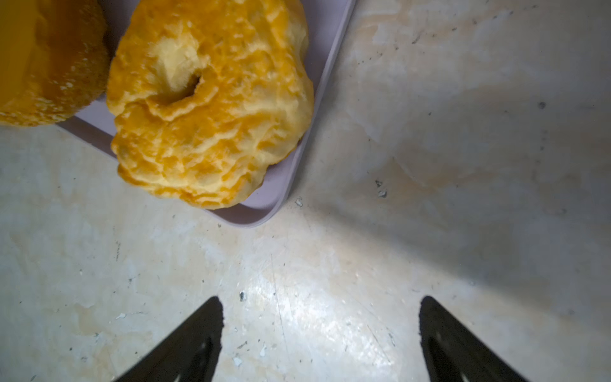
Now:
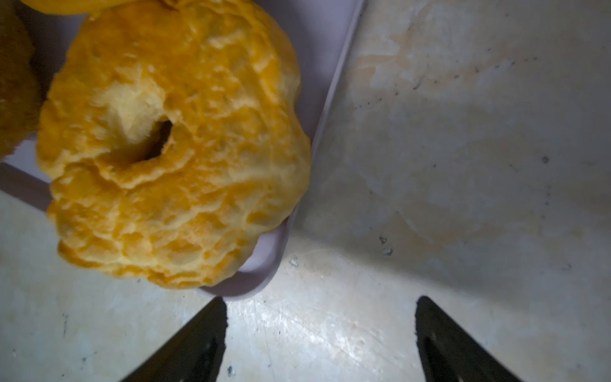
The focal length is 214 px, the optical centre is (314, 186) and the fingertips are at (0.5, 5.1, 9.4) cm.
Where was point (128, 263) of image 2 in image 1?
[166, 184]
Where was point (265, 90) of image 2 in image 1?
[275, 36]
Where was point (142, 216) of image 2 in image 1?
[178, 142]
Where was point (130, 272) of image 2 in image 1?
[167, 192]
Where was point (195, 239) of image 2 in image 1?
[216, 162]
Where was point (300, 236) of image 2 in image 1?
[305, 179]
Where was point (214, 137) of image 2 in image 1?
[234, 75]
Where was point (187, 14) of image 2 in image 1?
out of view
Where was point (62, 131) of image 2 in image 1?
[125, 77]
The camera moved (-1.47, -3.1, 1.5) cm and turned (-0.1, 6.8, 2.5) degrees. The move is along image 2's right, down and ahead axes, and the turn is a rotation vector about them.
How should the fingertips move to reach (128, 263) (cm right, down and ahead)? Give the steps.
In image 1: (166, 184)
Lens distortion: small
Corrected for the turn = (166, 184) rotated by (0.1, -6.8, -2.5) degrees = (125, 191)
Disparity in y = 191 − 263 = -72 px
Pixels from centre = 191 − 186 = 5 px
Depth = (focal length × move down − pixels from centre × move ahead) / disparity = (214 × (-3.1) − 5 × 1.5) / (-72) = (-663.4 − 7.5) / (-72) = -670.9 / (-72) = 9.3 cm
Right of the camera ≈ -8.2 cm
Down from the camera ≈ 3.1 cm
From the fingertips = (right, down, depth) − fingertips = (-8.2, 3.1, 9.3) − (0.5, 5.1, 9.4) = (-8.7, -2.0, -0.1) cm
Between the fingers? no
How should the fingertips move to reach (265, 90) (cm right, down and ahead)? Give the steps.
In image 1: (275, 36)
Lens distortion: small, but non-square pixels can throw off triangulation
Depth by eye ≈ 8.5 cm
Right of the camera ≈ -2.0 cm
Down from the camera ≈ -3.6 cm
From the fingertips = (right, down, depth) − fingertips = (-2.0, -3.6, 8.5) − (0.5, 5.1, 9.4) = (-2.5, -8.7, -0.9) cm
Between the fingers? no
